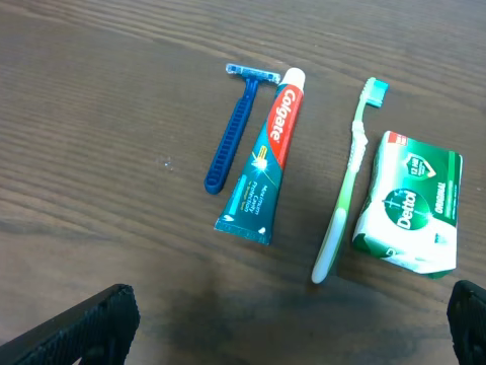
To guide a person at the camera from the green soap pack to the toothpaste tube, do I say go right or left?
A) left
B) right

A)

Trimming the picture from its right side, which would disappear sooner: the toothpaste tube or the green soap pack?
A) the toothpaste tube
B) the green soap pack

B)

